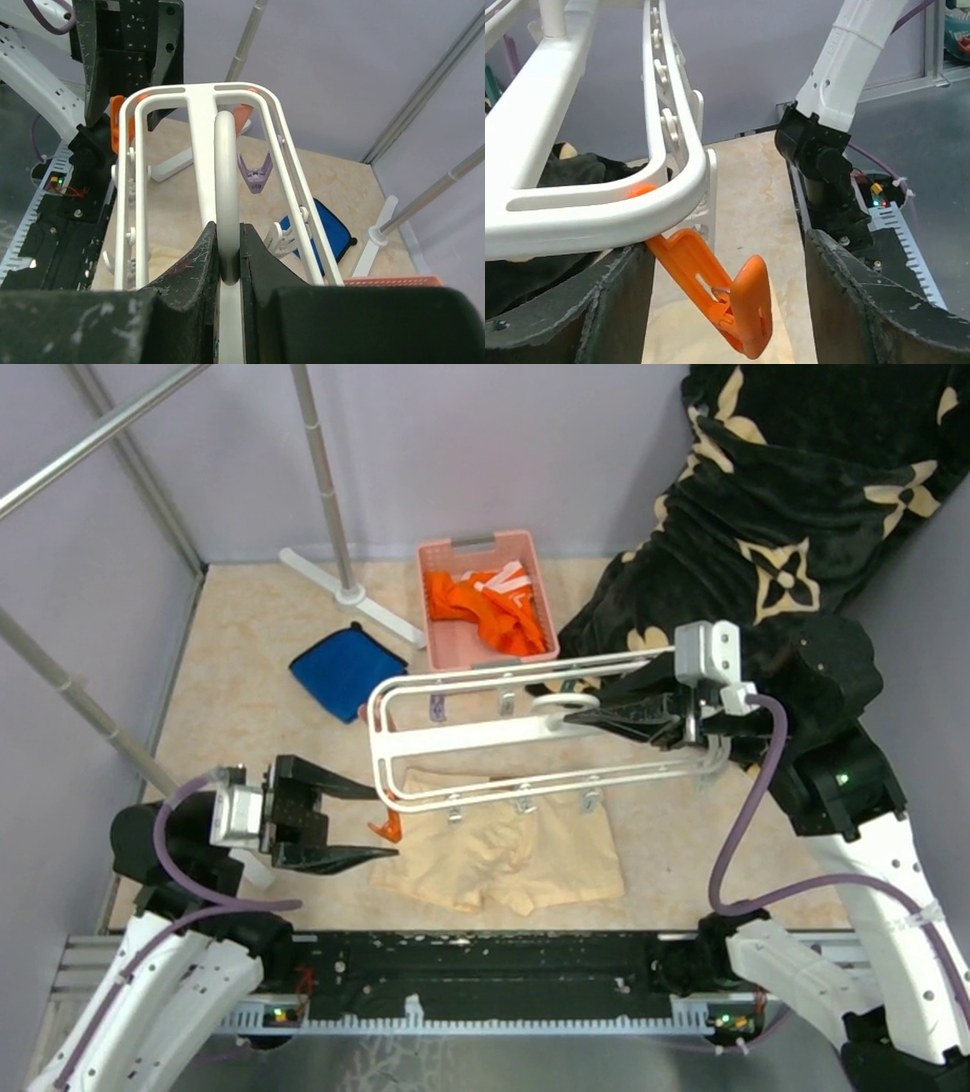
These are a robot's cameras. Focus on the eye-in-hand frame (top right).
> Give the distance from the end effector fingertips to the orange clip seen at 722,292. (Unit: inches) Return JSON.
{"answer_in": 0.7}
